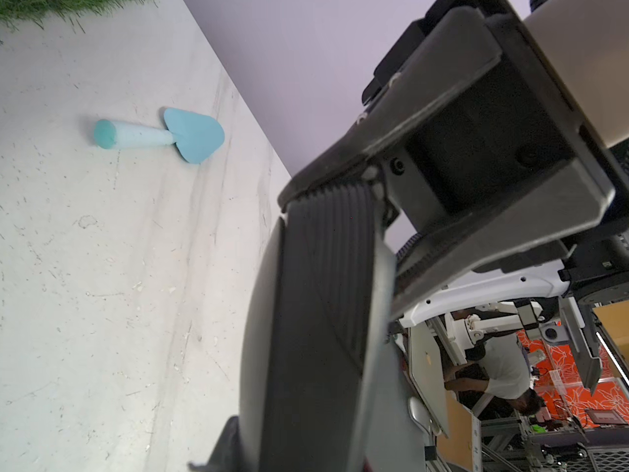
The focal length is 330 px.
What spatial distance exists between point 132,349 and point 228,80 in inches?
19.04

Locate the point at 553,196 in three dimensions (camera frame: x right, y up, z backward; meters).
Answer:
(0.075, 0.012, -0.111)

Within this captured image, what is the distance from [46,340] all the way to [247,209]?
32.0cm

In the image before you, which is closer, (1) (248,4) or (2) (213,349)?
(2) (213,349)

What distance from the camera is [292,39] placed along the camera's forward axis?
0.634 m

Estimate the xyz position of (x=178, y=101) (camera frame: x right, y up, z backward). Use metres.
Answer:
(-0.190, 0.175, -0.457)

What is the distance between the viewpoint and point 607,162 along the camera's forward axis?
0.122m

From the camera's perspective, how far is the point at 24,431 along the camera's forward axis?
0.198m

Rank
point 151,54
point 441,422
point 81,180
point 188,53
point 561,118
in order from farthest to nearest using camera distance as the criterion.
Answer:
1. point 441,422
2. point 188,53
3. point 151,54
4. point 81,180
5. point 561,118

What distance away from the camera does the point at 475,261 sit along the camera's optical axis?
11.1 cm

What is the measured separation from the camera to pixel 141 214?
1.102 ft

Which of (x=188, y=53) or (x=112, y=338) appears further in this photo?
(x=188, y=53)

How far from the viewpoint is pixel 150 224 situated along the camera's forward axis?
341 millimetres

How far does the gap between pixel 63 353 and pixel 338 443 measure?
260 millimetres

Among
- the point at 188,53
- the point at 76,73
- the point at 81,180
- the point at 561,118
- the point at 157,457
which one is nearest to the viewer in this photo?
the point at 561,118

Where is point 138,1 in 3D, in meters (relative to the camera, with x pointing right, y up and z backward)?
(-0.245, 0.304, -0.455)

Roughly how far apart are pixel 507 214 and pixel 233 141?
0.499 metres

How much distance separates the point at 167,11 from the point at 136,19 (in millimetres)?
88

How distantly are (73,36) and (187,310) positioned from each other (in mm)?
297

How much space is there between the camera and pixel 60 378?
224 mm

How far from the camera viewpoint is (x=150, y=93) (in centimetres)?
41.3

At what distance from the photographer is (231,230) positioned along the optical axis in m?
0.457

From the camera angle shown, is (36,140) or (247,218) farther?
(247,218)
